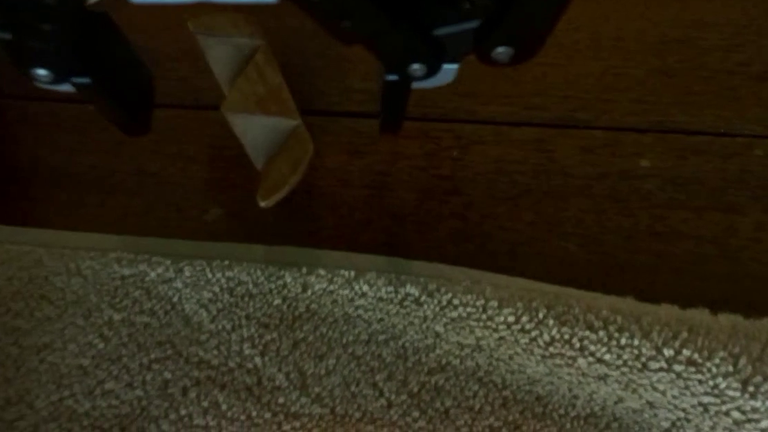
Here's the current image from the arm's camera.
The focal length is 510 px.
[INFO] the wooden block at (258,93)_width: 0.025 meters
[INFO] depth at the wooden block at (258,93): 0.182 meters
